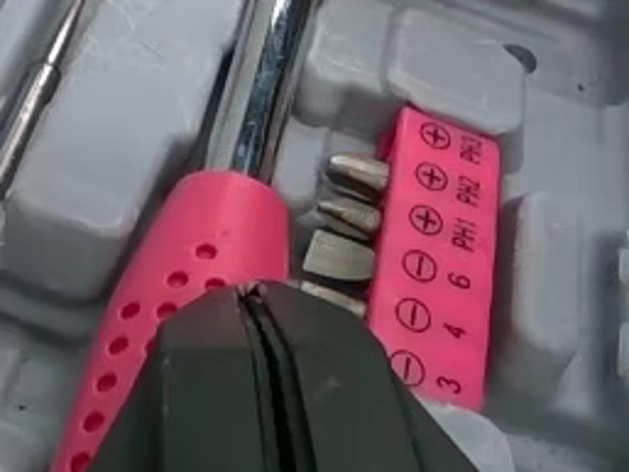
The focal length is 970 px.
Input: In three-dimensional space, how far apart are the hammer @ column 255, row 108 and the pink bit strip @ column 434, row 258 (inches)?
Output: 1.2 in
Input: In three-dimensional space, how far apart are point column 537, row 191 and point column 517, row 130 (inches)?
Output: 0.4 in
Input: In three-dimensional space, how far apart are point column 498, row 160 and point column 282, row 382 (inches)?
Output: 3.0 in
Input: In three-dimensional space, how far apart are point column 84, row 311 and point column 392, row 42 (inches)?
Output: 2.6 in
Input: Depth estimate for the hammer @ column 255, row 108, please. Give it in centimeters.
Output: 13.4 cm
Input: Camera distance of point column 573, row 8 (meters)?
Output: 0.182 m
